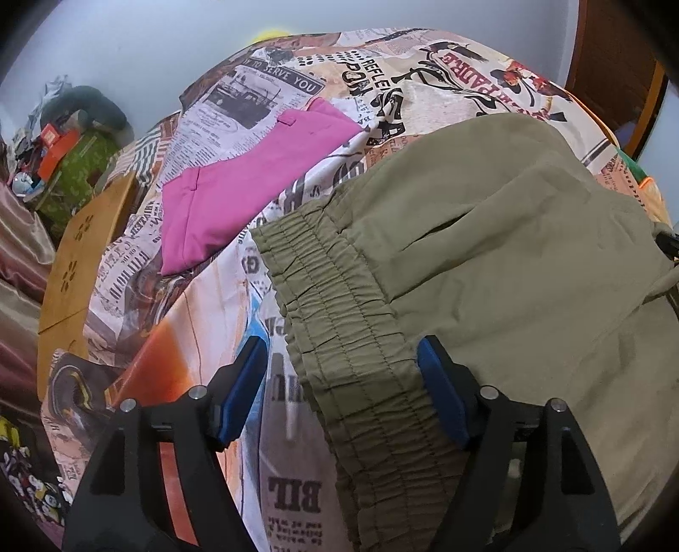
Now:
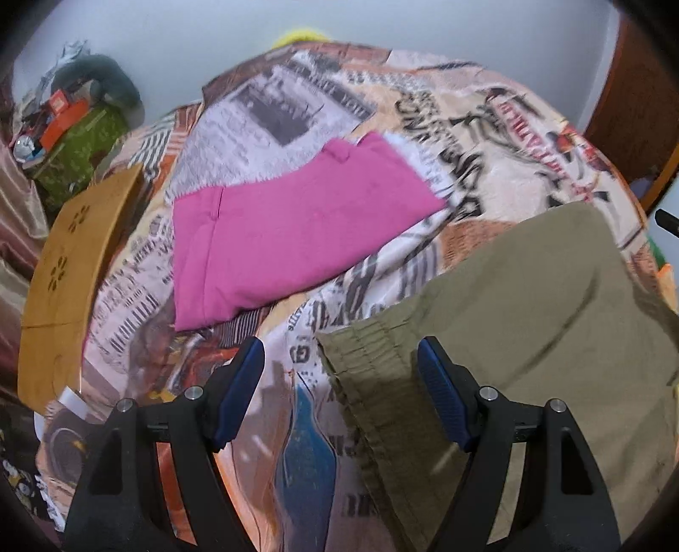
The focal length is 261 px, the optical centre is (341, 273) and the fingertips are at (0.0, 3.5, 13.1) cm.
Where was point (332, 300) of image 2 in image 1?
[271, 215]
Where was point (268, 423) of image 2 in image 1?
[229, 335]
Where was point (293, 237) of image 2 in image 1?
[250, 185]
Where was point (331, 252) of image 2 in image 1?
[274, 185]
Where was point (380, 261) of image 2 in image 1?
[307, 180]
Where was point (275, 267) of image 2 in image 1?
[235, 208]
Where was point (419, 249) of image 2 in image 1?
[348, 168]
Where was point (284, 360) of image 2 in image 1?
[238, 272]
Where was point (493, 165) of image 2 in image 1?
[419, 96]
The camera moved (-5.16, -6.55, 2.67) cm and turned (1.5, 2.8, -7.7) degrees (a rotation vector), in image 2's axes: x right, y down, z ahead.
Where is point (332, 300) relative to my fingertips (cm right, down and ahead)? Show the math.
Match in image 1: (271, 215)
Lens distortion: small
Corrected for the turn = (271, 215) rotated by (-1.5, -2.8, 7.7) degrees = (266, 212)
Shift in y = 212 - 300 = -88 px
Pixels from centre = 212 - 273 = -61 px
Depth = (focal length · move down - pixels from centre · move ahead) / shift = (261 · (-6.55) - (-61) · 2.67) / (-88) = (-1709.55 - (-162.87)) / (-88) = -1546.68 / (-88) = 17.6 cm
Right of the camera = (x - centre x) · depth / focal length = (332 - 341) · 17.6 / 261 = -0.6 cm
Down from the camera = (y - centre y) · depth / focal length = (300 - 273) · 17.6 / 261 = 1.8 cm
From the fingertips = (right, down, depth) - fingertips = (-0.6, 1.8, 17.6) - (0.0, 3.5, 13.1) = (-0.6, -1.7, 4.5) cm
Between the fingers? no
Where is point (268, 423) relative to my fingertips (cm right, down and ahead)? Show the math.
Match in image 1: (229, 335)
Lens distortion: too large to triangulate
Estimated depth ≈ 14.9 cm
Right of the camera ≈ -4.8 cm
Down from the camera ≈ 10.0 cm
From the fingertips = (right, down, depth) - fingertips = (-4.8, 10.0, 14.9) - (0.0, 3.5, 13.1) = (-4.8, 6.5, 1.8) cm
Between the fingers? no
